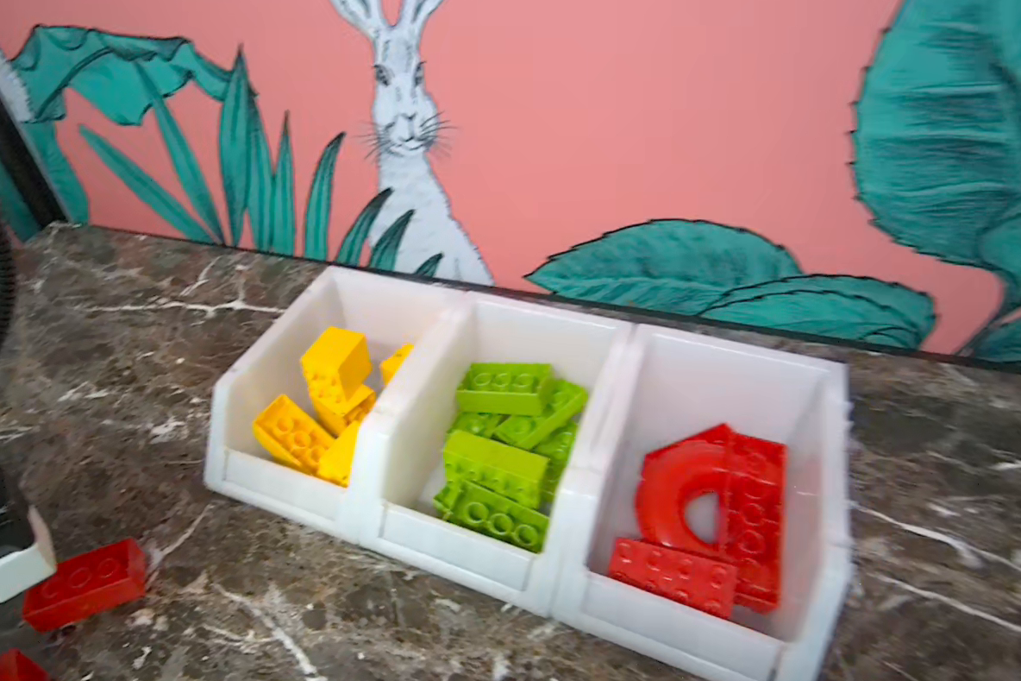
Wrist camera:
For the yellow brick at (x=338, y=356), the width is 4.7 centimetres.
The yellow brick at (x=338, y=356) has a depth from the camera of 41.0 centimetres.
